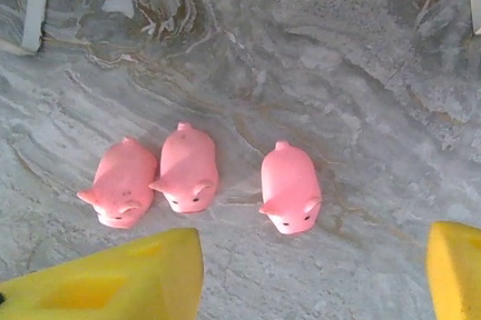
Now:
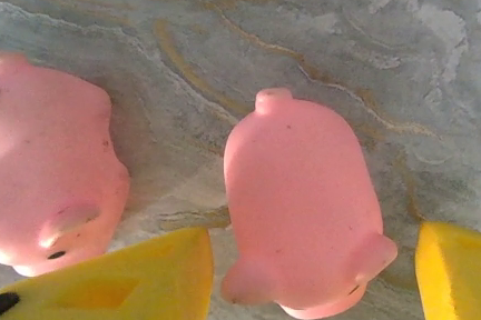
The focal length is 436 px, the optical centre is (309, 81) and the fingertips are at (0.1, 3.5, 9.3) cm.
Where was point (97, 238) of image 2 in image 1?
[208, 198]
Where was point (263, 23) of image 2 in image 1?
[278, 117]
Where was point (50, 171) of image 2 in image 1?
[198, 166]
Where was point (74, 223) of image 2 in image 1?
[205, 186]
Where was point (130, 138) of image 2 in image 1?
[219, 162]
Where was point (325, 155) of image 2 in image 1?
[299, 165]
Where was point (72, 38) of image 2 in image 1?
[199, 118]
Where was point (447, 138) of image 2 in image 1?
[351, 168]
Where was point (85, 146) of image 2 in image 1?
[210, 159]
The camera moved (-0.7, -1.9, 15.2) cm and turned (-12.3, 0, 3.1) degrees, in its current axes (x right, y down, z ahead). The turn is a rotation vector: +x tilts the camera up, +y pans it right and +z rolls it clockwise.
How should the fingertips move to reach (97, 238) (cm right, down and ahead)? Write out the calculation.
Match in image 1: (208, 198)
Lens distortion: small
Without the rotation = (208, 198) rotated by (12.3, 0, -3.1) degrees = (215, 107)
Parallax in y = 107 − 238 = -131 px
Pixels from centre = 107 − 81 = 26 px
Depth = (focal length × move down − pixels from centre × move ahead) ÷ parallax = (436 × (-1.9) − 26 × 15.2) ÷ (-131) = (-828.4 − 395.2) ÷ (-131) = -1223.6 ÷ (-131) = 9.3 cm
Right of the camera = (x − centre x) × depth ÷ focal length = (97 − 309) × 9.3 ÷ 436 = -4.5 cm
Down from the camera = (y − centre y) × depth ÷ focal length = (238 − 81) × 9.3 ÷ 436 = 3.3 cm
Offset = (right, down, depth) − fingertips = (-4.5, 3.3, 9.3) − (0.1, 3.5, 9.3) = (-4.6, -0.2, 0.0) cm
Between the fingers? maybe
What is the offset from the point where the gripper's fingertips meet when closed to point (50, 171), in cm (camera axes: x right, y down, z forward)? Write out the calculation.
Match in image 1: (198, 166)
Lens distortion: small
Without the rotation = (198, 166) rotated by (12.3, 0, -3.1) degrees = (202, 77)
Parallax in x = 202 − 50 = 152 px
Pixels from centre = 202 − 309 = -107 px
Depth = (focal length × move right − pixels from centre × move ahead) ÷ parallax = (436 × (-0.7) − (-107) × 15.2) ÷ 152 = (-305.2 − (-1626.4)) ÷ 152 = 1321.2 ÷ 152 = 8.7 cm
Right of the camera = (x − centre x) × depth ÷ focal length = (50 − 309) × 8.7 ÷ 436 = -5.2 cm
Down from the camera = (y − centre y) × depth ÷ focal length = (171 − 81) × 8.7 ÷ 436 = 1.8 cm
Offset = (right, down, depth) − fingertips = (-5.2, 1.8, 8.7) − (0.1, 3.5, 9.3) = (-5.3, -1.7, -0.6) cm
Between the fingers? no
